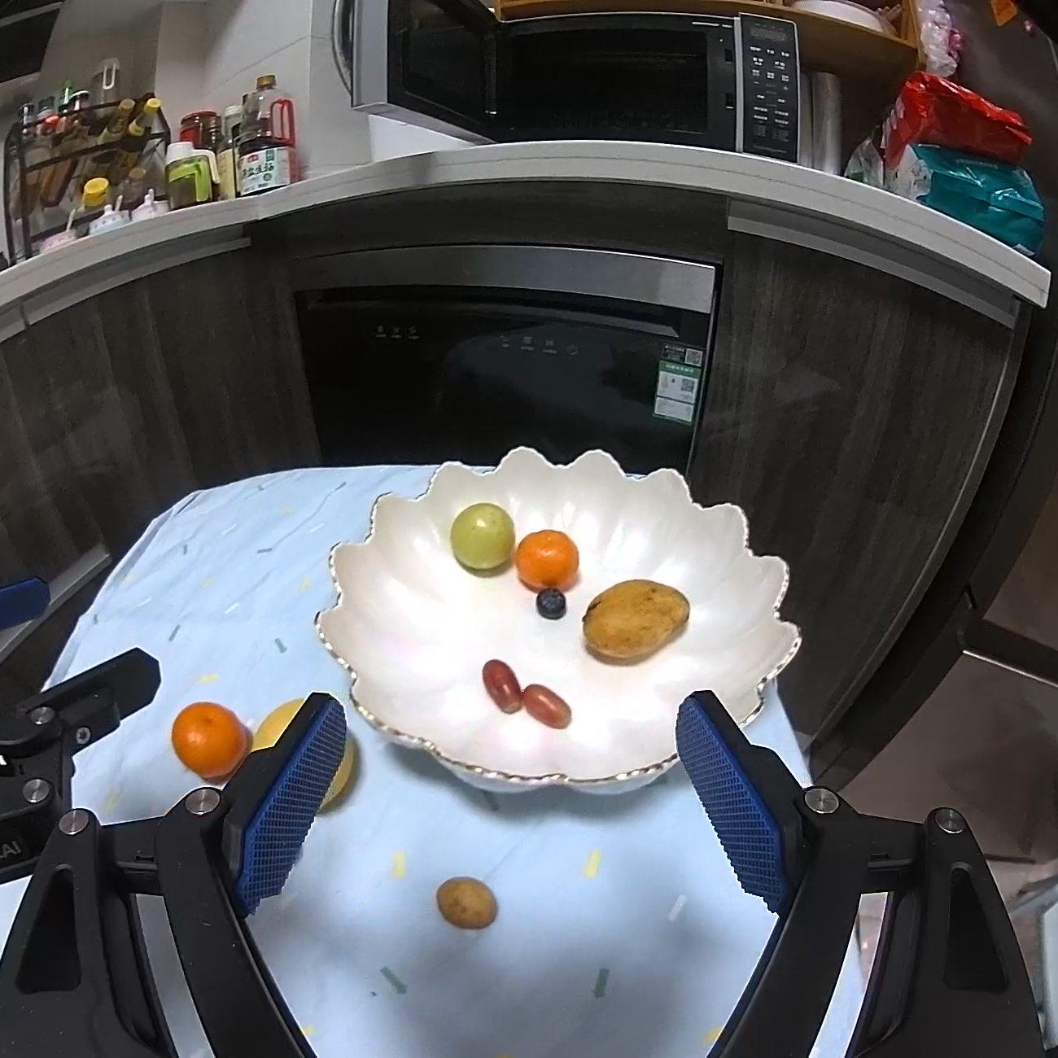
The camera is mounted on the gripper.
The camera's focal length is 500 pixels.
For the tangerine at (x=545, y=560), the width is 1.8 inches.
